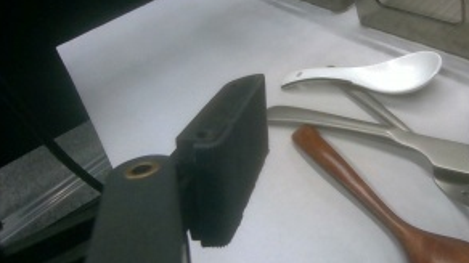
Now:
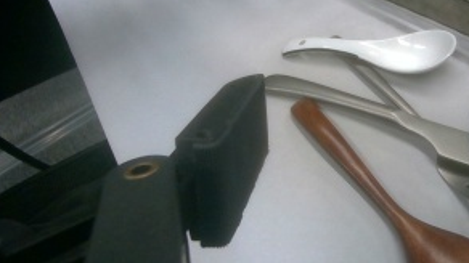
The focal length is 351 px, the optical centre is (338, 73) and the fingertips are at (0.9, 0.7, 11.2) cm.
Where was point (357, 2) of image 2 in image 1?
[349, 33]
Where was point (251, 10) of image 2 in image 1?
[249, 49]
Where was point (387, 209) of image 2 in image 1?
[388, 221]
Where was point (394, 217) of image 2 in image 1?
[395, 228]
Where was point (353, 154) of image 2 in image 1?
[352, 173]
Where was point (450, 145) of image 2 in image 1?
[444, 155]
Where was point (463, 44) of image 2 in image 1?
[450, 62]
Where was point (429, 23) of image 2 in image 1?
[417, 46]
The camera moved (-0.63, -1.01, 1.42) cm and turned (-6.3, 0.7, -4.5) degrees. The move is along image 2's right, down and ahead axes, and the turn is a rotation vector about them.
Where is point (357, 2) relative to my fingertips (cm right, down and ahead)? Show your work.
Match in image 1: (349, 33)
Lens distortion: small
Corrected for the turn = (349, 33) rotated by (6.3, -0.7, 4.5) degrees = (350, -6)
Parallax in y = -6 - 2 = -8 px, too small to triangulate
Depth by eye: about 32.3 cm
Right of the camera = (x - centre x) * depth / focal length = (357 - 338) * 32.3 / 351 = 1.7 cm
Down from the camera = (y - centre y) * depth / focal length = (2 - 73) * 32.3 / 351 = -6.5 cm
Offset = (right, down, depth) - fingertips = (1.7, -6.5, 32.3) - (0.9, 0.7, 11.2) = (0.8, -7.2, 21.1) cm
Between the fingers? no
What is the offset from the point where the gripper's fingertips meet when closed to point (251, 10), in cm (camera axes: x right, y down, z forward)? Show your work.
Match in image 1: (249, 49)
Lens distortion: small
Corrected for the turn = (249, 49) rotated by (6.3, -0.7, 4.5) degrees = (247, 2)
Parallax in y = 2 - 10 = -8 px, too small to triangulate
Depth by eye: about 34.3 cm
Right of the camera = (x - centre x) * depth / focal length = (251 - 338) * 34.3 / 351 = -8.5 cm
Down from the camera = (y - centre y) * depth / focal length = (10 - 73) * 34.3 / 351 = -6.2 cm
Offset = (right, down, depth) - fingertips = (-8.5, -6.2, 34.3) - (0.9, 0.7, 11.2) = (-9.4, -6.9, 23.1) cm
Between the fingers? no
